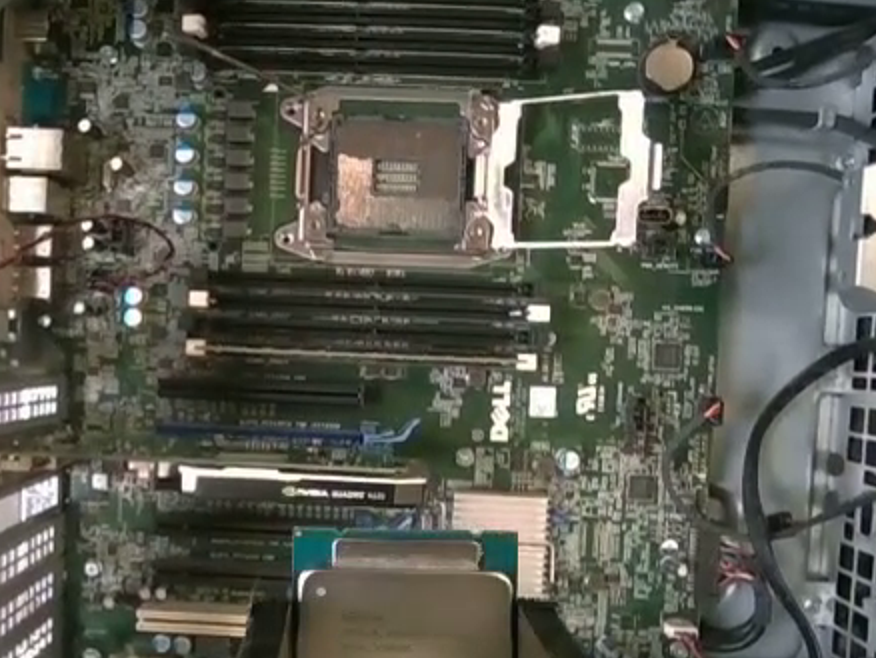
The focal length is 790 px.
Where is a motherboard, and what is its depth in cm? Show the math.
Position in the image: (389, 279)
Opposite edges: (55, 322), (715, 322)
Size in the image = 715 - 55 = 660 px
Real size ~ 29.1 cm
Distance from the camera = focal length * real size / size in the image = 790 * 29.1 / 660 = 34.8 cm
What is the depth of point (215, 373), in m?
0.350
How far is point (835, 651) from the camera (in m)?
0.352
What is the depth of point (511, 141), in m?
0.331
